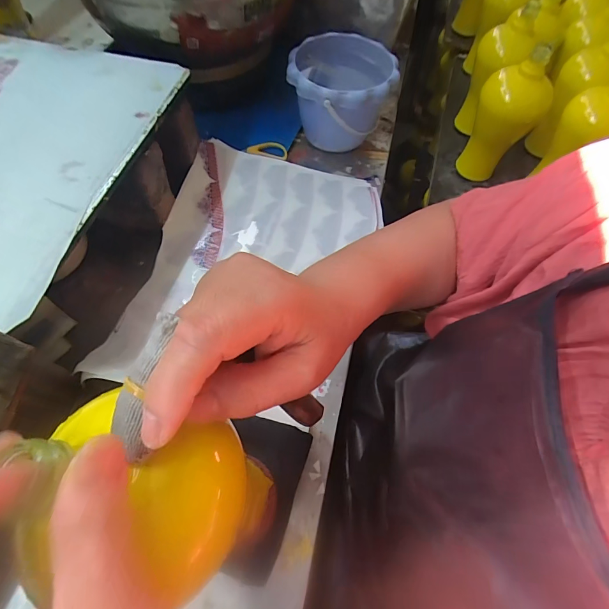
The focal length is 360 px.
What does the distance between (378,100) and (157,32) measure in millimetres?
298

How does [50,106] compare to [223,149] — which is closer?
[50,106]

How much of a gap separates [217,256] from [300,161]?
8.38 inches

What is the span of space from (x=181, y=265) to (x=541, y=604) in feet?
1.464

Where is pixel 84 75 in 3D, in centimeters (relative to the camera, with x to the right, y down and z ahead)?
(-26.3, -27.4, 43.0)

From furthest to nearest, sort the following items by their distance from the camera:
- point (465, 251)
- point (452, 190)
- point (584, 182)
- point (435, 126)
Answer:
point (435, 126), point (452, 190), point (465, 251), point (584, 182)

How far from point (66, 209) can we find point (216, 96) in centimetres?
36.4

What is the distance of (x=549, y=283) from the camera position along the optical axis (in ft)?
0.747

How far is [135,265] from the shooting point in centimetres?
46.6

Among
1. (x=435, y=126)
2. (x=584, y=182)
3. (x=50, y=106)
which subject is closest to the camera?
(x=584, y=182)

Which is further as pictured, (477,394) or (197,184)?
(197,184)

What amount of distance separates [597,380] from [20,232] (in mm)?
448

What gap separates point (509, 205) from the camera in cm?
27.0

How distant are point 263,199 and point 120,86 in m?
0.214

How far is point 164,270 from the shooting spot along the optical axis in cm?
45.5

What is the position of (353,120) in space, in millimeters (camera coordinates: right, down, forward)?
(70, -264, 516)

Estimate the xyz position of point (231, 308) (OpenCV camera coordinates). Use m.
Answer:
(-0.028, 0.001, 0.139)

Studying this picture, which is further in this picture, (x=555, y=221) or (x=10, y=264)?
(x=10, y=264)

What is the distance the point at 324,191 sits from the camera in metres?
0.546

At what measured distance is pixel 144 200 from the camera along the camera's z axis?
0.429 m

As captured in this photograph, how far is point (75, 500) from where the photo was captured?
112 mm

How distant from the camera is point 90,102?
15.94 inches

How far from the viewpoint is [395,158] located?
3.746ft
